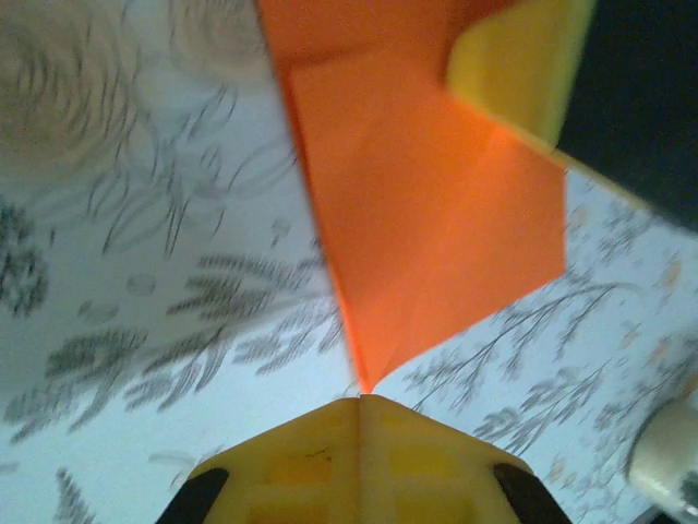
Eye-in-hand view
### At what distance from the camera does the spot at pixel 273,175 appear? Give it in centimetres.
It's roughly 10.3 centimetres from the lens.

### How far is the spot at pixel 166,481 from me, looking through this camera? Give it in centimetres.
11.2 centimetres.

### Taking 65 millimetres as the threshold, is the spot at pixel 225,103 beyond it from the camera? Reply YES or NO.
YES.

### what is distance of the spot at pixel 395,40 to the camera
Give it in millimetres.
That's 107 millimetres.

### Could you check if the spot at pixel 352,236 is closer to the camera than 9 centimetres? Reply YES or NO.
NO.

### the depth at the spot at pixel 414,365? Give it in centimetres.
Approximately 14.4 centimetres.

